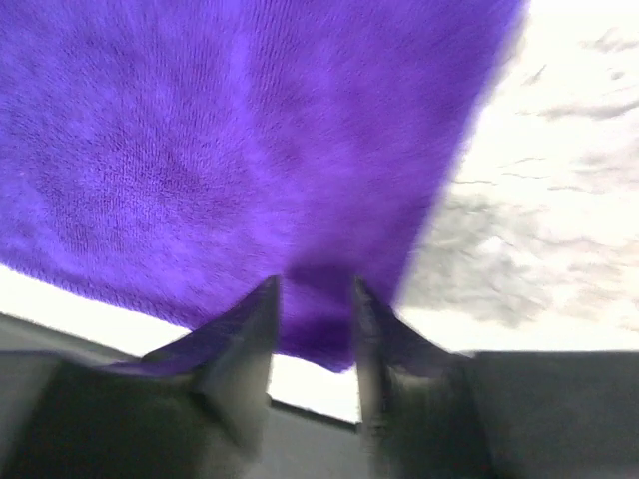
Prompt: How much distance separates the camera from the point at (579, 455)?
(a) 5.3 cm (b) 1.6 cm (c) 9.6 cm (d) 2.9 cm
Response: d

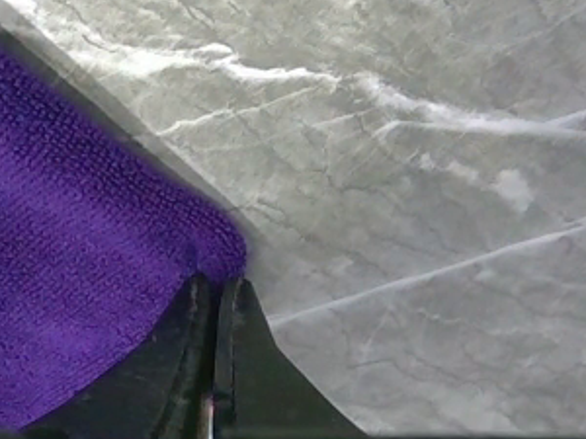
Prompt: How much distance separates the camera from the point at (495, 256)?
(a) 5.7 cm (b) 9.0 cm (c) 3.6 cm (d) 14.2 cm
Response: d

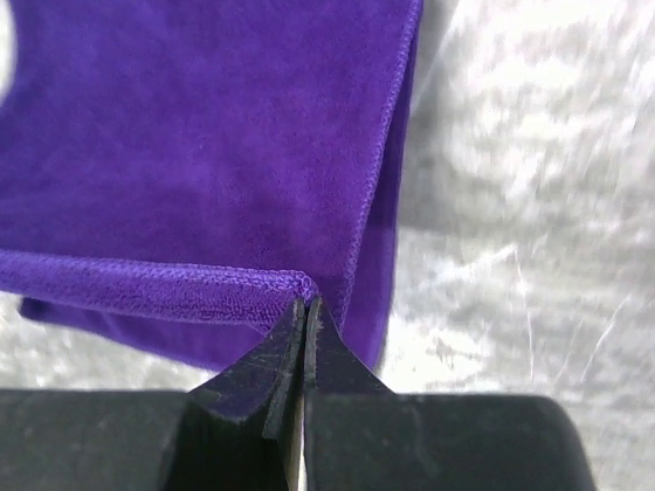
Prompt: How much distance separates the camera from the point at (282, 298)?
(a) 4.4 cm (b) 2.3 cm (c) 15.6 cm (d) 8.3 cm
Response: c

